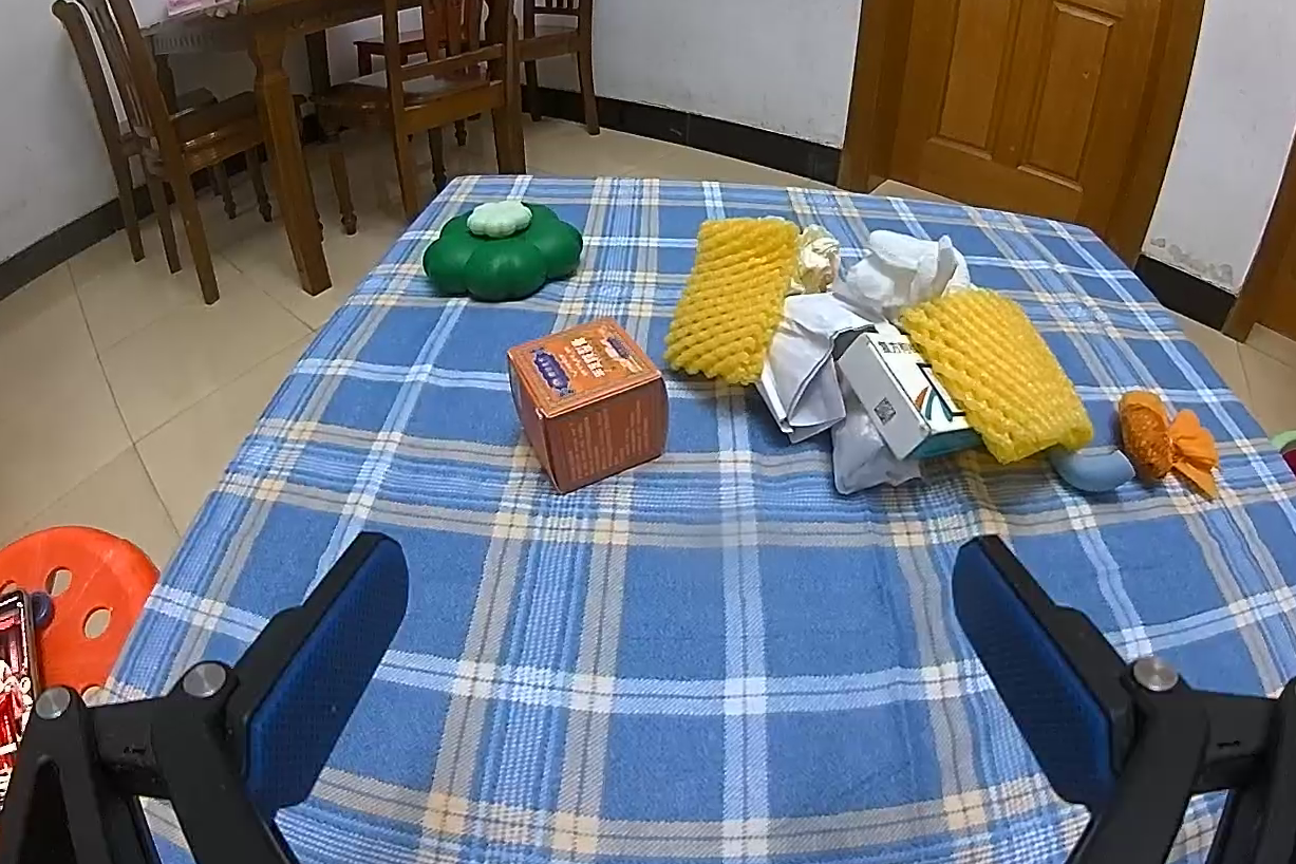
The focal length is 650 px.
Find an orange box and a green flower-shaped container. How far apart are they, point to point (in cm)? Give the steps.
Orange box: at (589, 398), depth ~ 23.4 cm
Green flower-shaped container: at (490, 269), depth ~ 34.9 cm
Difference in the image plane ~ 9.7 cm
Depth difference = 34.9 - 23.4 = 11.5 cm
Straight-line distance = sqrt(difference in the image plane**2 + depth difference**2) = sqrt(9.7**2 + 11.5**2) = 15.0 cm
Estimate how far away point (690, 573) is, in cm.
22.2
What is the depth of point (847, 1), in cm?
170.3
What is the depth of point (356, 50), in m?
2.297
